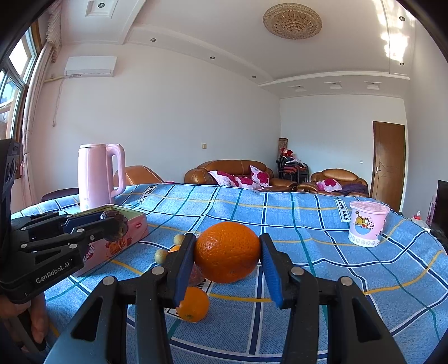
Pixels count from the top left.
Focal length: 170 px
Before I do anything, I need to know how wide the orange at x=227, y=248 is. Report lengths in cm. 4.1 cm
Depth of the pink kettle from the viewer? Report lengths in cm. 42.0 cm
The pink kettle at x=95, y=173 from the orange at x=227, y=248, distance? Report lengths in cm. 52.6 cm
